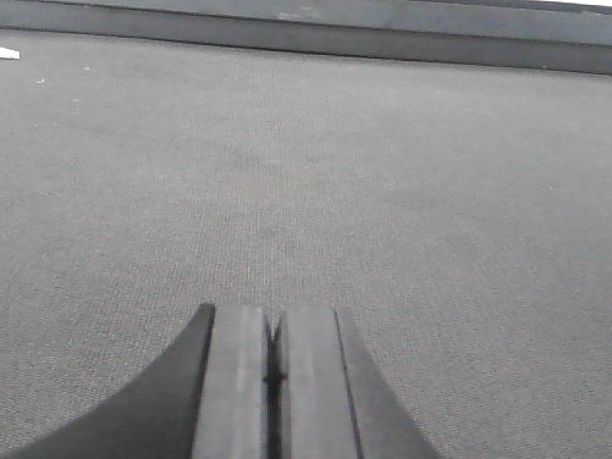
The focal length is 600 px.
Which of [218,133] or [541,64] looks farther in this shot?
[541,64]

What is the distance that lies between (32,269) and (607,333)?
0.313 meters

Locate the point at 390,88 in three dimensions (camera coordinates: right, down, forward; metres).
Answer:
(0.103, -0.173, 0.746)

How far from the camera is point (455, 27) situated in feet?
3.144

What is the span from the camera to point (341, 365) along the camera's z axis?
0.318ft

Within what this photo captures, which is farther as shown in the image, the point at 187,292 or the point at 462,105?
the point at 462,105

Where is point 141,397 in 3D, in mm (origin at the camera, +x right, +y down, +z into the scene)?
(-22, 22, 80)

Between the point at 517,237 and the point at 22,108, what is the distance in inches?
17.74

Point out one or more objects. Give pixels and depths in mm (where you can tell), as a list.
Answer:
- conveyor (275, 172): 488 mm
- small white scrap (4, 53)

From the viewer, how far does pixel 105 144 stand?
0.499m

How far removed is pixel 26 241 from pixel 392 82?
0.534 m

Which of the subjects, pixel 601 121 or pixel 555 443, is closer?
pixel 555 443

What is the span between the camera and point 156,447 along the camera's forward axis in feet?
0.228

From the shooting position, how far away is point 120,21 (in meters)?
0.802

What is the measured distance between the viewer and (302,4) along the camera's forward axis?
1.060 metres

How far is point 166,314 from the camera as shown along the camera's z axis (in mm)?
299

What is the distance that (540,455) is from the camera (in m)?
0.247

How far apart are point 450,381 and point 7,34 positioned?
2.324 feet
